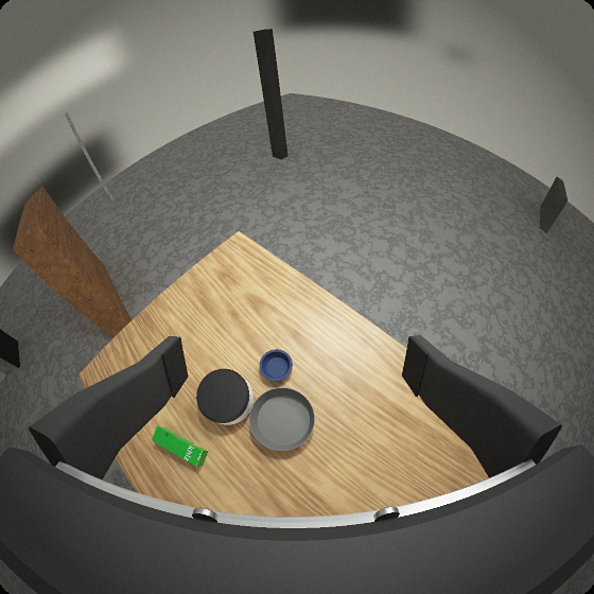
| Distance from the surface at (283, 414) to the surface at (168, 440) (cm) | 19.0 |
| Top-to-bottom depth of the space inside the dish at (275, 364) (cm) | 1.2 |
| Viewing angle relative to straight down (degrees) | 33 |
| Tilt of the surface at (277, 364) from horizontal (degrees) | 1 |
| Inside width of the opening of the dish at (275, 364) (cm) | 4.4 |
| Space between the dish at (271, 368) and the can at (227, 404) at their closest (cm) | 2.6 |
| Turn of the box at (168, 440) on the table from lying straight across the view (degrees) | 18 |
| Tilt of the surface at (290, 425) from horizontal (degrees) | 0 |
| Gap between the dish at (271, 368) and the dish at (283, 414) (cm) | 1.4 |
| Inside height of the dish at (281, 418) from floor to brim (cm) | 2.0 |
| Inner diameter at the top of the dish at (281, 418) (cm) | 9.2 |
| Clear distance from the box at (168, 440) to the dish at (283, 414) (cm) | 8.3 |
